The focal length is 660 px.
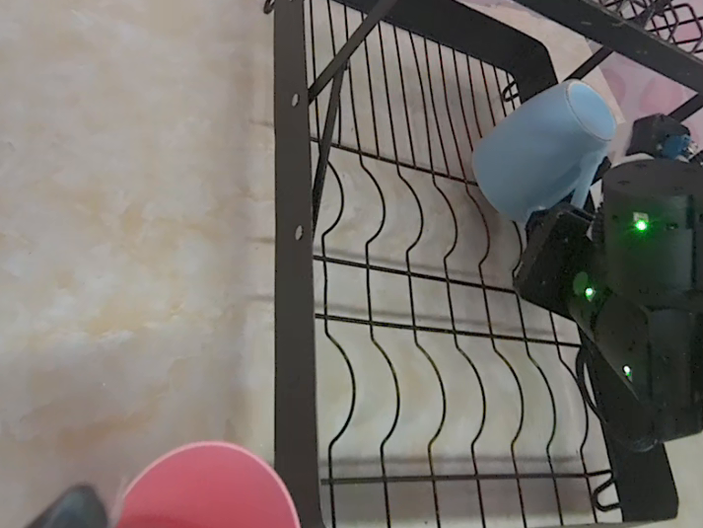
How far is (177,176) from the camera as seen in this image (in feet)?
1.46

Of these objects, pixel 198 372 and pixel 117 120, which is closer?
pixel 198 372

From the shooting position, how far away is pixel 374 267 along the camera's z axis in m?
0.47

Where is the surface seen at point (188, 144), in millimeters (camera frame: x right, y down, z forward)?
(-110, -79, 457)

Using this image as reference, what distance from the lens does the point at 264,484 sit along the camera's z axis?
0.987 ft

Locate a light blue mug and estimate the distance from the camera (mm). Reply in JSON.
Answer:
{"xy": [541, 149], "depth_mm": 510}

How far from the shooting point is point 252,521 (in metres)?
0.31

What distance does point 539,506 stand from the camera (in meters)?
0.47

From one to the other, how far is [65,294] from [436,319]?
0.787 feet

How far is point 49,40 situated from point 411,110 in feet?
0.92

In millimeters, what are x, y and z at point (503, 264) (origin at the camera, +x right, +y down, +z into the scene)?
(126, -2, 544)

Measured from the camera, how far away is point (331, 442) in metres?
0.41

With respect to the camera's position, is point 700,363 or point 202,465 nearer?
point 202,465

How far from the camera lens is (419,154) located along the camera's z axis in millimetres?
547

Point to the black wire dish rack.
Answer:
(408, 272)

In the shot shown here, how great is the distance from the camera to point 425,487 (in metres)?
0.44

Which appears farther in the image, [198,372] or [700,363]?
[198,372]

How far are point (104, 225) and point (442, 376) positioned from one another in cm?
23.7

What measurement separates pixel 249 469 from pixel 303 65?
252mm
